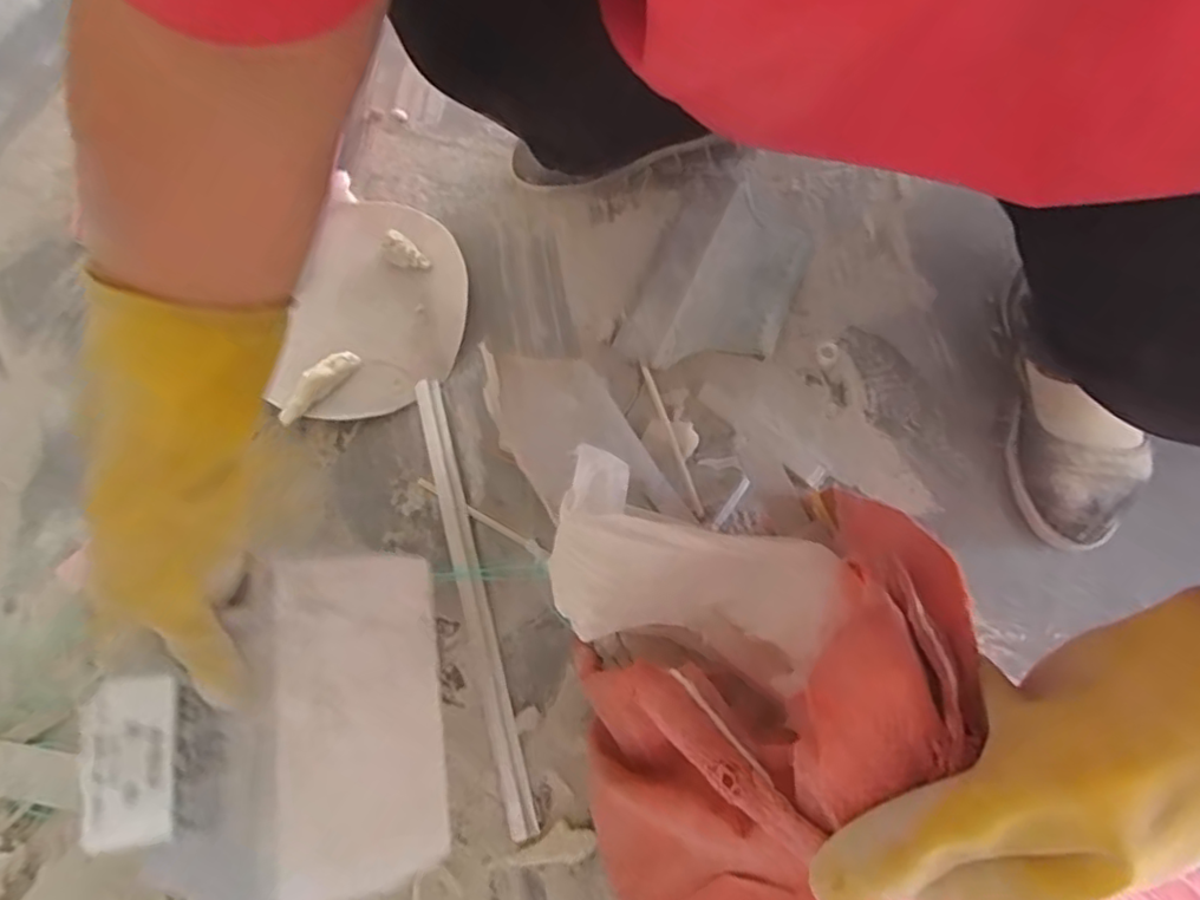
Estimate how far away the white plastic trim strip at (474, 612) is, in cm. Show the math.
Opposite edges: (424, 379), (526, 842)
Real span ≈ 35.7 cm
Span in pixels = √((526 - 424)² + (842 - 379)²) = 474 px
Focal length ≈ 700 px
Depth = focal length × real span / span in pixels = 700 × 35.7 / 474 = 52.7 cm
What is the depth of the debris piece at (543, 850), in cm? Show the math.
Opposite edges: (492, 861), (594, 852)
Real span ≈ 6.9 cm
Span in pixels = √((594 - 492)² + (861 - 852)²) = 102 px
Depth = focal length × real span / span in pixels = 700 × 6.9 / 102 = 47.4 cm
